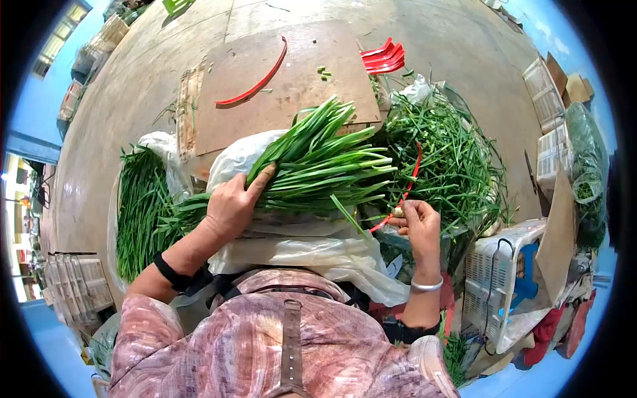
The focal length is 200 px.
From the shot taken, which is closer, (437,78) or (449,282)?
(449,282)

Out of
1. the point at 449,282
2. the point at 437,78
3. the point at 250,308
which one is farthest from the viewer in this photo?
the point at 437,78

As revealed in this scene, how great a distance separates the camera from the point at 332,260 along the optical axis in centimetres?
35.6

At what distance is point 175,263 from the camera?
257 millimetres

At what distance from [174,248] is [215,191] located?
0.12 m

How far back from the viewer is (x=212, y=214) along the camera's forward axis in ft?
0.99

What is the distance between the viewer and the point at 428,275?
11.22 inches

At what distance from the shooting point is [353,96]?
1.377 ft

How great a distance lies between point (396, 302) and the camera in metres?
0.37

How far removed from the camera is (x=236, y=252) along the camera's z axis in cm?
36.7

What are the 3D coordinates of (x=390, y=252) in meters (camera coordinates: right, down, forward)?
(0.310, 0.206, 0.753)

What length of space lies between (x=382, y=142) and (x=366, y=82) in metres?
0.19

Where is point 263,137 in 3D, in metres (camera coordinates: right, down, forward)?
(-0.104, -0.135, 0.404)

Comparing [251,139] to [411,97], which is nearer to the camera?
[251,139]

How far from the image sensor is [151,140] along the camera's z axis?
53.3 cm

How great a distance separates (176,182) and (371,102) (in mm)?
628

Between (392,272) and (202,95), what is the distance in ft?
3.02

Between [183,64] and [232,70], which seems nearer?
[232,70]

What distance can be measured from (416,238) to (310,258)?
186 millimetres

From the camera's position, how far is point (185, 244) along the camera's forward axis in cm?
27.3

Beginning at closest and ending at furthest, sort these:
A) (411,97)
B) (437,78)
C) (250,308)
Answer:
(250,308), (411,97), (437,78)

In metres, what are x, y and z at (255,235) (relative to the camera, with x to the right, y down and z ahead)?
(-0.111, 0.067, 0.378)

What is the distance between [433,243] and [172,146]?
72.5 centimetres
